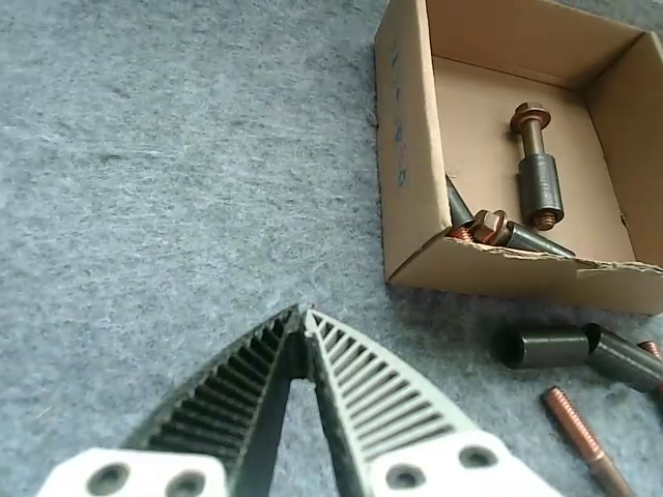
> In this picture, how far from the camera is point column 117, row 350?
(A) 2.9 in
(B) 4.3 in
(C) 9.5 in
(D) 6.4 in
D
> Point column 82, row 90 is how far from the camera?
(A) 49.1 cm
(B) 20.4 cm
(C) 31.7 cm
B
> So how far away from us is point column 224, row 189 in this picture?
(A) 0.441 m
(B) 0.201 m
B
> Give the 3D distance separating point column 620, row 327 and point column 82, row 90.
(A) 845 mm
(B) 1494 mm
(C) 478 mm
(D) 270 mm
D
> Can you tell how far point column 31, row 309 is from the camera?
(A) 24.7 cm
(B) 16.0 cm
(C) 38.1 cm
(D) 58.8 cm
B
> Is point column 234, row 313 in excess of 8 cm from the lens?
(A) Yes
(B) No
A
